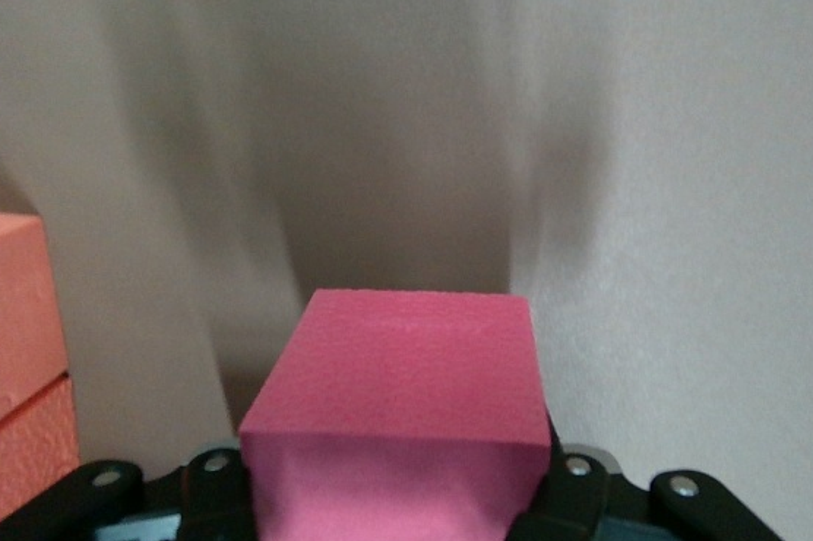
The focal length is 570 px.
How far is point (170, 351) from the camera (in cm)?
20.1
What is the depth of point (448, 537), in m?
0.12
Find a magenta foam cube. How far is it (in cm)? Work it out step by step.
Position in the image: (395, 429)
Opposite edges: (241, 424), (547, 424)
Size in pixels = 547 - 241 = 306 px
Actual size ≈ 6.0 cm
Distance from the camera = focal length · actual size / size in pixels = 570 · 6.0 / 306 = 11.2 cm
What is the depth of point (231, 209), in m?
0.18
